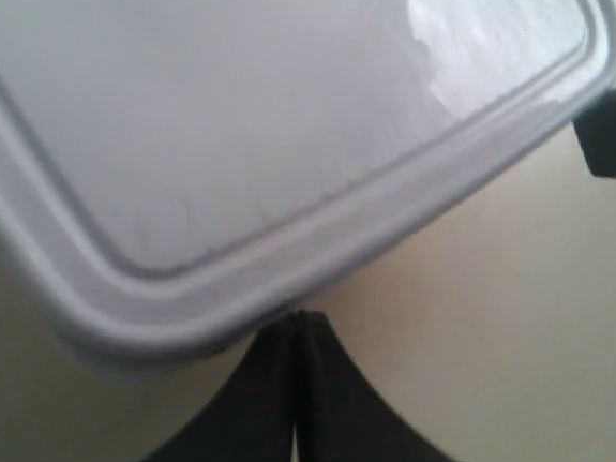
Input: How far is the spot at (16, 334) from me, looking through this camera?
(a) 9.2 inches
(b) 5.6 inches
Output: b
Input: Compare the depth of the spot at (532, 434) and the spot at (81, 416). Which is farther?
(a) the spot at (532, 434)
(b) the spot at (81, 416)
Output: a
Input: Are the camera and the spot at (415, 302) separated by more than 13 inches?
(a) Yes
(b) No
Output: b
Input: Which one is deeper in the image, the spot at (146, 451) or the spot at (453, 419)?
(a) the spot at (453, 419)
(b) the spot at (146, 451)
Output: a
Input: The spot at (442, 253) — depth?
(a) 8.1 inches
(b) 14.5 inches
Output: a
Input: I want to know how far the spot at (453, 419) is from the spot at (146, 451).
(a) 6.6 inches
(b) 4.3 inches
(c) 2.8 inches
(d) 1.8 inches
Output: b
